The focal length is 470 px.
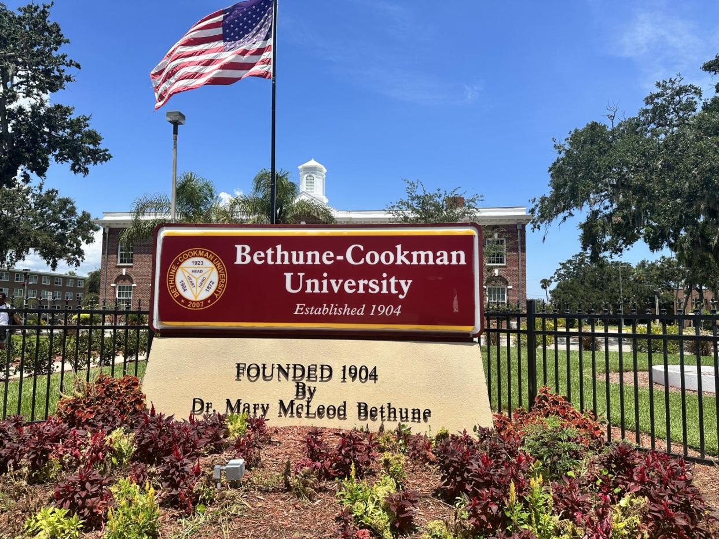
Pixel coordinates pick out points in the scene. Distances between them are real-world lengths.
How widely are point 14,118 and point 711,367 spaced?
3301 cm

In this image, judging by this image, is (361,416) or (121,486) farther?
(361,416)

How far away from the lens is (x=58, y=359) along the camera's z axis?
1291cm

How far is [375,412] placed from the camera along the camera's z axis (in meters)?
4.80

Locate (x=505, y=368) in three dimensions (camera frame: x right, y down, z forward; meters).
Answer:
(3.92, 2.65, 12.49)

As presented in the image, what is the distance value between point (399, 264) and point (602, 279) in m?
70.1

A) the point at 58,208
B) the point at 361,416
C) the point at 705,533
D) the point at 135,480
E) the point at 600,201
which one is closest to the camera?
the point at 705,533

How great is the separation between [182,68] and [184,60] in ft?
0.54

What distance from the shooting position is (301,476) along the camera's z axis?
139 inches

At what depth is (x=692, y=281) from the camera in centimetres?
3612

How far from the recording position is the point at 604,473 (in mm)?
3312

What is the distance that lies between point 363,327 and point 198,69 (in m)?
5.87

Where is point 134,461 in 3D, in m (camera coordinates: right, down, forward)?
(-1.86, 1.59, 3.84)

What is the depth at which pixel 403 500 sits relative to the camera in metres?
2.91

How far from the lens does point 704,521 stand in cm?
289

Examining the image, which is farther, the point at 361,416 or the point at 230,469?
the point at 361,416

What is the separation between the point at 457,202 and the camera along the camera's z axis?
21859 mm

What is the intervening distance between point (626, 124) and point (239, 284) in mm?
26618

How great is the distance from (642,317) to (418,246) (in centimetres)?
227

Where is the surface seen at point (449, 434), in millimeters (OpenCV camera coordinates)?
(875, 1601, 4523)

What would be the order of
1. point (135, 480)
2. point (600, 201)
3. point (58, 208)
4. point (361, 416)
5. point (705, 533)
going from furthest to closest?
1. point (58, 208)
2. point (600, 201)
3. point (361, 416)
4. point (135, 480)
5. point (705, 533)

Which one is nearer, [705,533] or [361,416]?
[705,533]

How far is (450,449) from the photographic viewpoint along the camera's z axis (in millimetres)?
3443
